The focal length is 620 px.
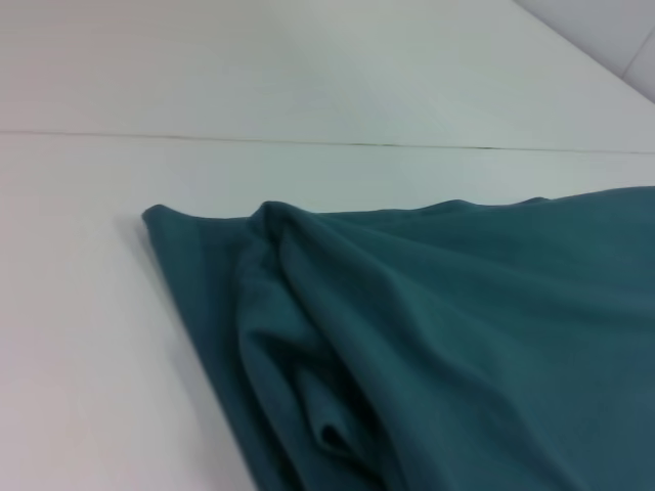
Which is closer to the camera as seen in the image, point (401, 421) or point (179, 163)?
point (401, 421)

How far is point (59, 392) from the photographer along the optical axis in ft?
0.763

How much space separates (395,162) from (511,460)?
0.873ft

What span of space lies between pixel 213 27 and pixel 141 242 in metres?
0.305

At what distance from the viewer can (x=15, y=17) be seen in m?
0.437

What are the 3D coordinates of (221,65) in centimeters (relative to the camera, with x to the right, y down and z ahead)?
(-7.8, -14.5, 49.5)

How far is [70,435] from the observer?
22.2cm

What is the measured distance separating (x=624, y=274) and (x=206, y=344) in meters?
0.314

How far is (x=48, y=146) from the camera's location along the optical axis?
34.1 cm

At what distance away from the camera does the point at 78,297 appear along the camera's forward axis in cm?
27.0

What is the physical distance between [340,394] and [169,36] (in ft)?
1.182

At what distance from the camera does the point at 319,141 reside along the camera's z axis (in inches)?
17.94

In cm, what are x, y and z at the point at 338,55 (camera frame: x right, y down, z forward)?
(1.7, -18.7, 60.2)

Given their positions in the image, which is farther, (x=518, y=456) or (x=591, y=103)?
(x=591, y=103)

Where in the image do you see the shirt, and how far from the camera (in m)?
[461,339], 0.300 m

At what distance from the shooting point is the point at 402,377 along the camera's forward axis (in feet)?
0.884

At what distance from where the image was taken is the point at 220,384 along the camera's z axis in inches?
10.11

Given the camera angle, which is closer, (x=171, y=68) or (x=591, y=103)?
(x=171, y=68)
